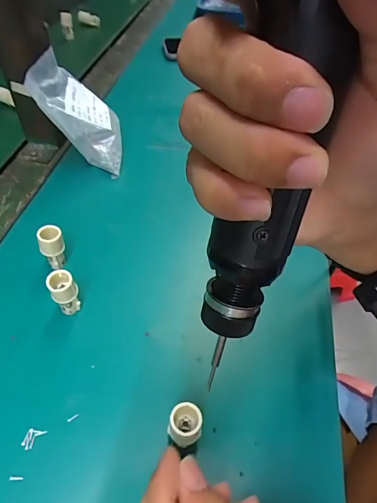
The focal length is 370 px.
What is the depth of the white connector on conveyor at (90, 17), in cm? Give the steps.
Edge pixels: (77, 16), (100, 22)
True size ≈ 5.0 cm
Size in the image = sqrt((100 - 77)^2 + (22 - 16)^2) = 24 px
Distance from the camera = focal length * true size / size in the image = 370 * 5.0 / 24 = 77.1 cm
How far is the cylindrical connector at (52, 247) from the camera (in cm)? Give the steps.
Edge pixels: (47, 225), (57, 269)
True size ≈ 3.9 cm
Size in the image = sqrt((57 - 47)^2 + (269 - 225)^2) = 45 px
Distance from the camera = focal length * true size / size in the image = 370 * 3.9 / 45 = 32.1 cm
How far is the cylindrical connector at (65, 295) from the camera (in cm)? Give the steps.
Edge pixels: (52, 271), (75, 312)
True size ≈ 3.7 cm
Size in the image = sqrt((75 - 52)^2 + (312 - 271)^2) = 47 px
Distance from the camera = focal length * true size / size in the image = 370 * 3.7 / 47 = 29.1 cm
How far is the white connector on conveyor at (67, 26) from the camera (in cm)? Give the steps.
Edge pixels: (65, 11), (68, 40)
True size ≈ 5.5 cm
Size in the image = sqrt((68 - 65)^2 + (40 - 11)^2) = 29 px
Distance from the camera = focal length * true size / size in the image = 370 * 5.5 / 29 = 70.2 cm
